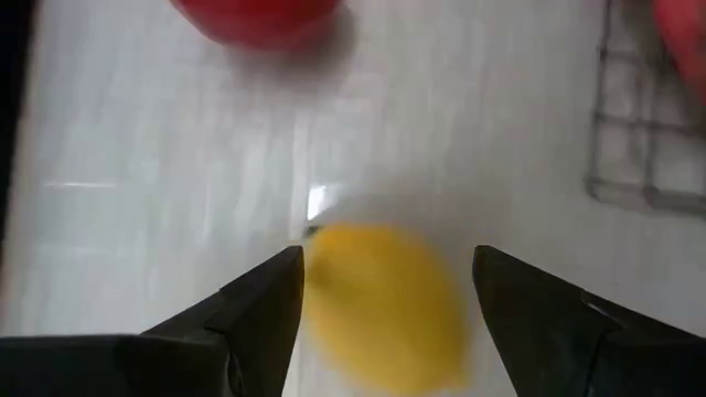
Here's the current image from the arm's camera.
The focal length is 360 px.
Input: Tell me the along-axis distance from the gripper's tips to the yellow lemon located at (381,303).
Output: Around 1.2 centimeters to go.
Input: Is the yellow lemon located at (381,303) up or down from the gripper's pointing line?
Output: Move the gripper down.
